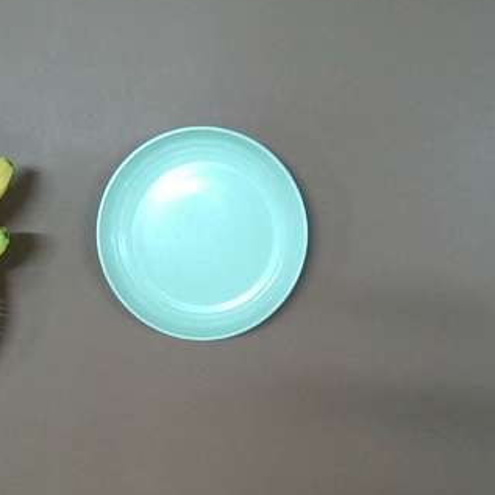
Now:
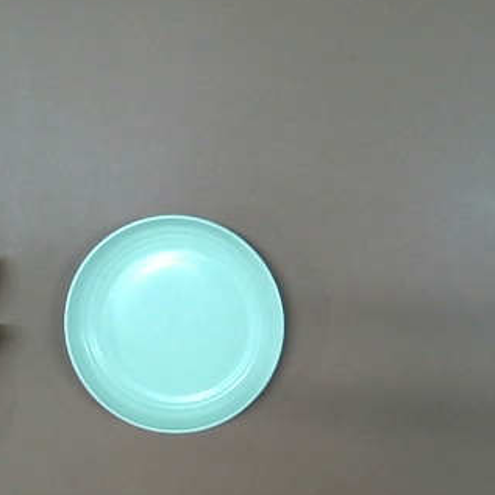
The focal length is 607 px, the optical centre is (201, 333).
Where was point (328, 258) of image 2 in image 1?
[353, 174]
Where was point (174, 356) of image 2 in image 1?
[200, 267]
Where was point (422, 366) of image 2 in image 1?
[440, 284]
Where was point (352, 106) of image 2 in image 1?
[383, 22]
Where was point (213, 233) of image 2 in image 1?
[242, 146]
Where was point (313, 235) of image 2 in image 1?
[339, 151]
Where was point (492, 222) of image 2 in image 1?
out of view
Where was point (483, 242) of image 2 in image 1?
out of view
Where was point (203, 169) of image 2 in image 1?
[234, 83]
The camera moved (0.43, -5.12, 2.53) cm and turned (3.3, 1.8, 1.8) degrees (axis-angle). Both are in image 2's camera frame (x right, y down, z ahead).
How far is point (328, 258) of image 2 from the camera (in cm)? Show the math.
Same point in image 1: (353, 174)
Lens distortion: small
With the camera's turn undone = (353, 174) rotated by (-3.3, -1.8, -1.8) degrees = (327, 208)
Disparity in y = 208 − 258 = -50 px
Pixels from centre = 208 − 333 = -125 px
Depth = (focal length × move down − pixels from centre × move ahead) ÷ disparity = (607 × (-5.12) − (-125) × 2.53) ÷ (-50) = (-3107.84 − (-316.25)) ÷ (-50) = -2791.59 ÷ (-50) = 55.8 cm
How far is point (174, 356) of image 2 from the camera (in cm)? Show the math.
Same point in image 1: (200, 267)
Lens distortion: small
With the camera's turn undone = (200, 267) rotated by (-3.3, -1.8, -1.8) degrees = (179, 303)
Disparity in y = 303 − 356 = -53 px
Pixels from centre = 303 − 333 = -30 px
Depth = (focal length × move down − pixels from centre × move ahead) ÷ disparity = (607 × (-5.12) − (-30) × 2.53) ÷ (-53) = (-3107.84 − (-75.9)) ÷ (-53) = -3031.94 ÷ (-53) = 57.2 cm
